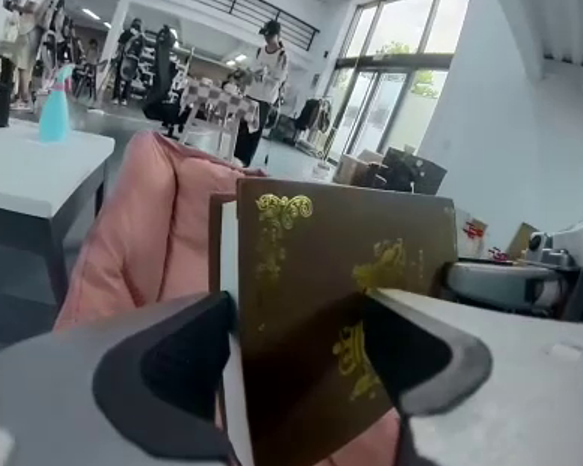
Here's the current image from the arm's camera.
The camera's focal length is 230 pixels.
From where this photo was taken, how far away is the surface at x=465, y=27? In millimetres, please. About 1920 millimetres.
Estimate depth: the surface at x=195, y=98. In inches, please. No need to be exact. About 57 inches.
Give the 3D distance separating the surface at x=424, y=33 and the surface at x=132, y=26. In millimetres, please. About 5475 millimetres.
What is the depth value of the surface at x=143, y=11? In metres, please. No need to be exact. About 3.34 metres.
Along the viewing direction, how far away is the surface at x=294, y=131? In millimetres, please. About 5529 millimetres.
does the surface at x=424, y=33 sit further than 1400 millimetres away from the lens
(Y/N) Y.
